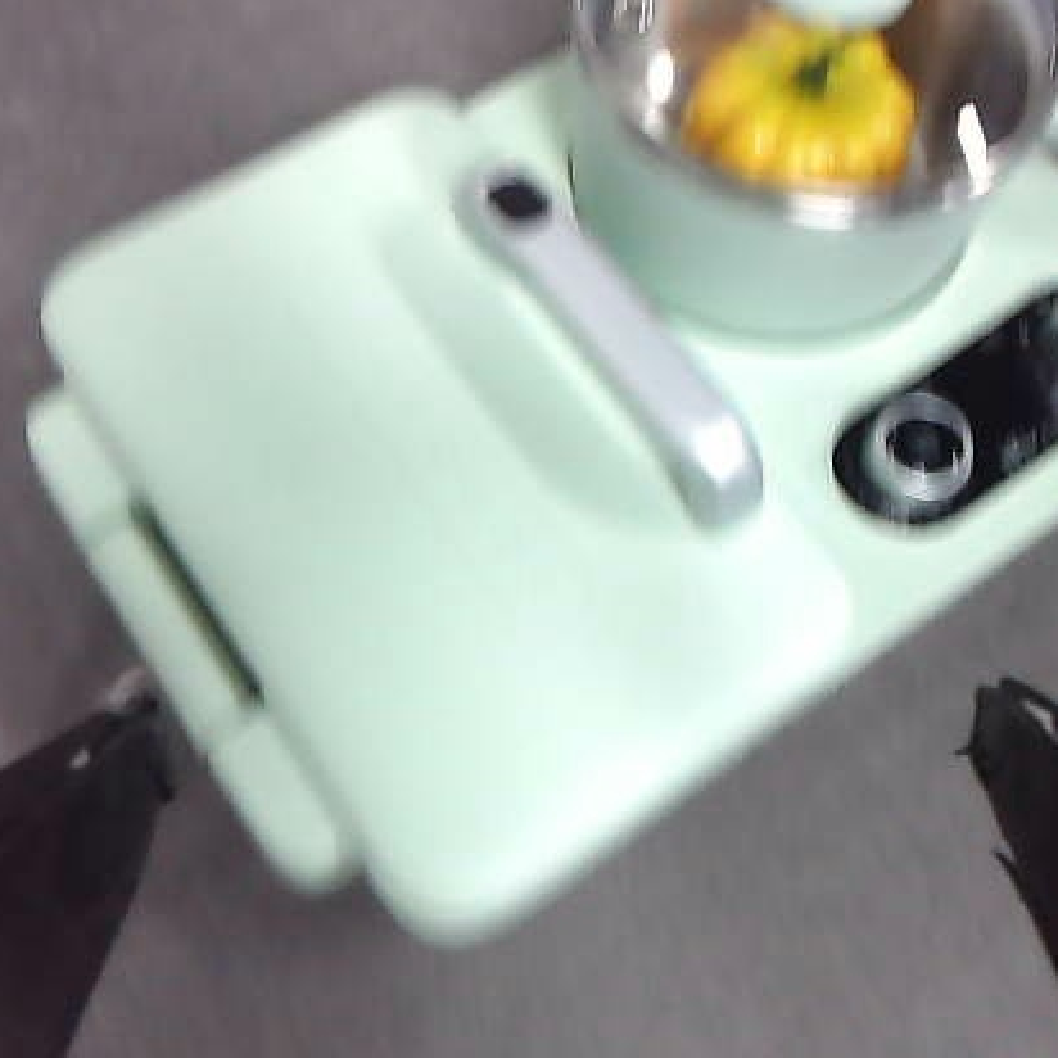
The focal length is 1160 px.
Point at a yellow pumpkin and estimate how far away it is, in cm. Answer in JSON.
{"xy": [799, 106], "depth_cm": 39.4}
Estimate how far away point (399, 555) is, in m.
0.35
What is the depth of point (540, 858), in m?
0.32
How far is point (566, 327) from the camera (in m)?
0.36
